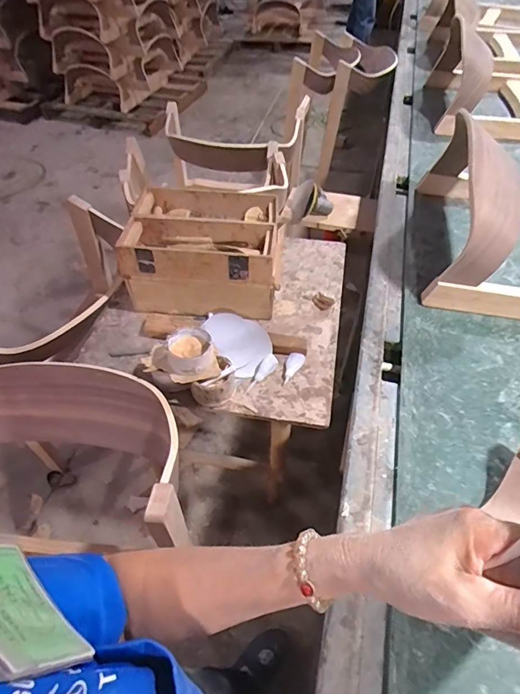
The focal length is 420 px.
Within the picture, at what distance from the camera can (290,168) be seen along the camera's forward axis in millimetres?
1577

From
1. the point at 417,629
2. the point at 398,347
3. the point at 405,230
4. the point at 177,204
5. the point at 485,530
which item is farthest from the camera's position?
the point at 405,230

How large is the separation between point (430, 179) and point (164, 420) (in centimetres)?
100.9

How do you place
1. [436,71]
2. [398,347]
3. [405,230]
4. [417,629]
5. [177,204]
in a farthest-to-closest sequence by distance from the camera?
[436,71] > [405,230] > [177,204] > [398,347] > [417,629]

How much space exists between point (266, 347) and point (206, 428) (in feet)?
2.324

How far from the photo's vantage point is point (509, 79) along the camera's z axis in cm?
166.6

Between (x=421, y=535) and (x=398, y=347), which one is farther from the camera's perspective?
(x=398, y=347)

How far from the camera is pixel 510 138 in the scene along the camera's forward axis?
142.9cm

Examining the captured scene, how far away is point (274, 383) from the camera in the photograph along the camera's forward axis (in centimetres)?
81.0

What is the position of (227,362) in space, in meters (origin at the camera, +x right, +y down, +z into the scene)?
(-0.062, 0.028, 0.773)

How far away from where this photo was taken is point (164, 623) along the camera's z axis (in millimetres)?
302

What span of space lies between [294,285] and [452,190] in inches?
22.79

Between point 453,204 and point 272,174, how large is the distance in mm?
548

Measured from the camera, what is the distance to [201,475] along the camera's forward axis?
1.346m

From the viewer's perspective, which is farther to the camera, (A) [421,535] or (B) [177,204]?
(B) [177,204]

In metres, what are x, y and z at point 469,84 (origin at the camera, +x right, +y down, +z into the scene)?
(0.693, -0.871, 1.381)

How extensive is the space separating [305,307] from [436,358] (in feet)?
0.976

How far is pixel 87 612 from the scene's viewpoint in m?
0.275

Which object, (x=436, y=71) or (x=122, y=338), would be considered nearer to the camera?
(x=122, y=338)

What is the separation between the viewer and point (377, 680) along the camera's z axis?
0.503m

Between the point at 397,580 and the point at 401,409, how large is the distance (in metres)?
0.522

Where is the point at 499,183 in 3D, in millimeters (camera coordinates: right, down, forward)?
(477, -327, 833)

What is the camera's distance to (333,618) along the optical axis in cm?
54.3
